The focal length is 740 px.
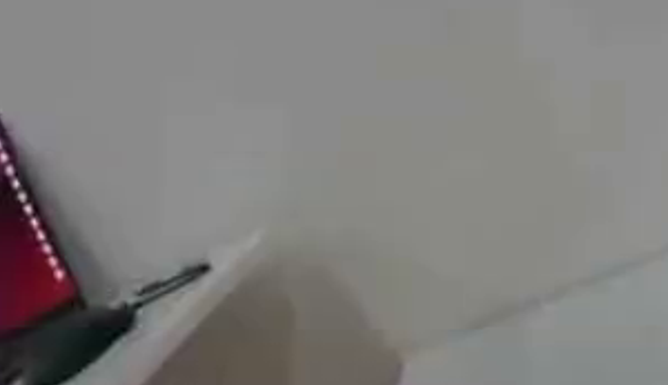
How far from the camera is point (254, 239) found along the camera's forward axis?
79.1 cm

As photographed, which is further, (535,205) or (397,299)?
(397,299)

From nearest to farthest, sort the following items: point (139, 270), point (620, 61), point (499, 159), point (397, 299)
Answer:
point (620, 61) → point (499, 159) → point (397, 299) → point (139, 270)

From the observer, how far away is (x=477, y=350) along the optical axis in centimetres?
75.1

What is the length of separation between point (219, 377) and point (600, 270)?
1.546 ft

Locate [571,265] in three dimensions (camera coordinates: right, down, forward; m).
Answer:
(0.250, 0.077, 0.751)

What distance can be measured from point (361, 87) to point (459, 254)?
8.04 inches

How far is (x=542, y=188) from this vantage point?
73.4 cm

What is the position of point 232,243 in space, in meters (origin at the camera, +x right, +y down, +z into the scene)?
(-0.110, 0.058, 0.832)

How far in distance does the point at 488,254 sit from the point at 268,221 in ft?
0.802

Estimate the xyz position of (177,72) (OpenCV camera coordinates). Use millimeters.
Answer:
(-161, -124, 795)

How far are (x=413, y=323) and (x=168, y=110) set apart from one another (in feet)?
1.161

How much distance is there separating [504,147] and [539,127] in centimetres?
4.0

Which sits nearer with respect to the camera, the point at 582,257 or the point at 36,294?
the point at 582,257

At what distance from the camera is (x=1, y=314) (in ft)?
2.895

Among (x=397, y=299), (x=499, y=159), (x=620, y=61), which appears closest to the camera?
(x=620, y=61)

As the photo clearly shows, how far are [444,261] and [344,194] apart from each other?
0.130m

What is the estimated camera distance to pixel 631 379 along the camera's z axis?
558mm

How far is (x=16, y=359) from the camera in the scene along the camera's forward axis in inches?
29.44

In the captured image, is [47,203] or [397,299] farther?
[47,203]

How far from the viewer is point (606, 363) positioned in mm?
597

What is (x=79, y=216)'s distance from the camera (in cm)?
87.8

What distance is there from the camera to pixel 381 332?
2.739 ft
